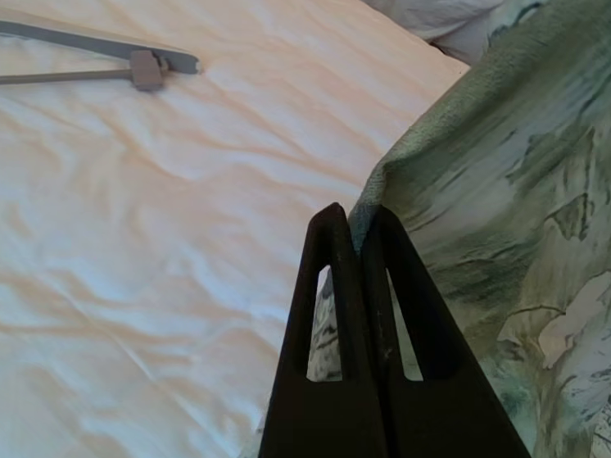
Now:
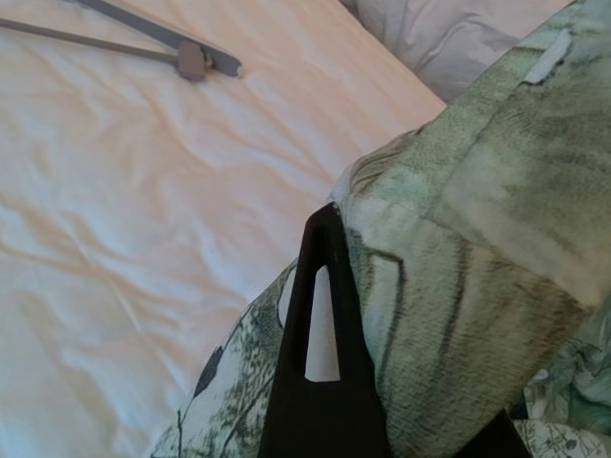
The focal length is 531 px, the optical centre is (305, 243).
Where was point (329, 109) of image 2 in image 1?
[301, 82]
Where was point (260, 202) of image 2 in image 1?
[246, 208]
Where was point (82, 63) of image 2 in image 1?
[35, 103]
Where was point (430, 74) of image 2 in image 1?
[406, 0]
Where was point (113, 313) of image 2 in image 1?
[121, 366]
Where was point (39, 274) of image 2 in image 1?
[40, 344]
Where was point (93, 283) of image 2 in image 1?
[96, 339]
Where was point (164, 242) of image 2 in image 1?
[157, 277]
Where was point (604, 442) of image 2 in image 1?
out of view
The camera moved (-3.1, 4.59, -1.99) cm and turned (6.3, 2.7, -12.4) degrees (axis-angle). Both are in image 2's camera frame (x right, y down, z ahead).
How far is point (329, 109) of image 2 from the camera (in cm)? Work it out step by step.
Same point in image 1: (301, 82)
Lens distortion: small
With the camera's turn undone = (301, 82) rotated by (-6.3, -2.7, 12.4) degrees = (304, 144)
Parallax in y = 144 − 109 = 35 px
Pixels from centre = 144 − 243 = -99 px
Depth = (focal length × move down − pixels from centre × move ahead) / parallax = (531 × 4.59 − (-99) × (-1.99)) / 35 = (2437.29 − 197.01) / 35 = 2240.28 / 35 = 64.0 cm
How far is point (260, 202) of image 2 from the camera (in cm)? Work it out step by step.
Same point in image 1: (246, 208)
Lens distortion: small
With the camera's turn undone = (246, 208) rotated by (-6.3, -2.7, 12.4) degrees = (224, 251)
Parallax in y = 251 − 202 = 49 px
Pixels from centre = 251 − 243 = 8 px
Depth = (focal length × move down − pixels from centre × move ahead) / parallax = (531 × 4.59 − 8 × (-1.99)) / 49 = (2437.29 − (-15.92)) / 49 = 2453.21 / 49 = 50.1 cm
